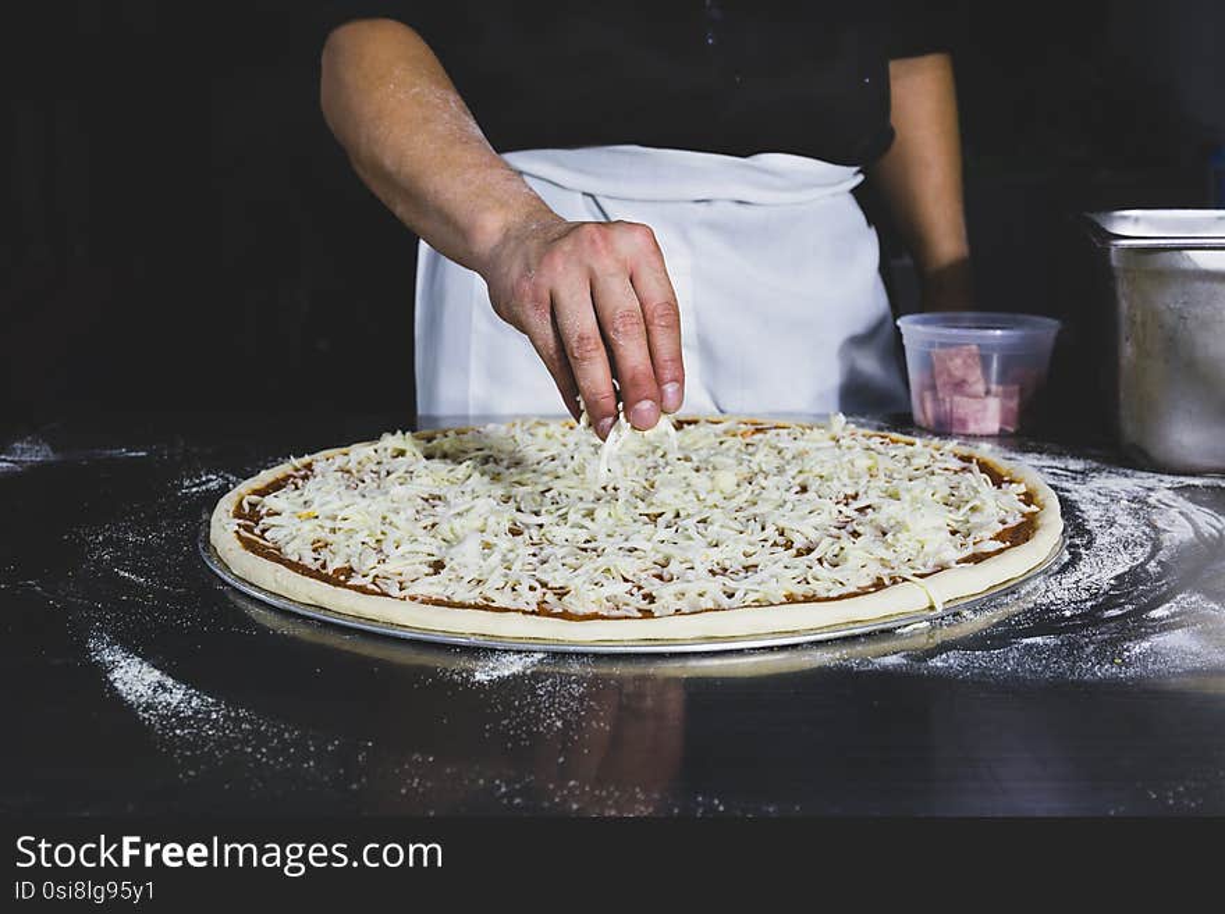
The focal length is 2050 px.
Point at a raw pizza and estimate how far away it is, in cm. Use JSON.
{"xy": [635, 527], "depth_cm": 109.0}
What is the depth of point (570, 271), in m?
1.03
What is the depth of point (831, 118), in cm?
143.4
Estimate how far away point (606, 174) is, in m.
1.42
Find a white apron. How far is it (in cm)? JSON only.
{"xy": [724, 276], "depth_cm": 143.5}
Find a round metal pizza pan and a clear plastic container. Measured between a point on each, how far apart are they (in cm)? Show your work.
Round metal pizza pan: pixel (610, 646), depth ~ 95.2 cm
Clear plastic container: pixel (976, 369), depth ~ 133.5 cm
Difference in the image plane ~ 27.8 cm
Depth difference = 133.5 - 95.2 = 38.3 cm
Straight-line distance = sqrt(difference in the image plane**2 + depth difference**2) = sqrt(27.8**2 + 38.3**2) = 47.3 cm
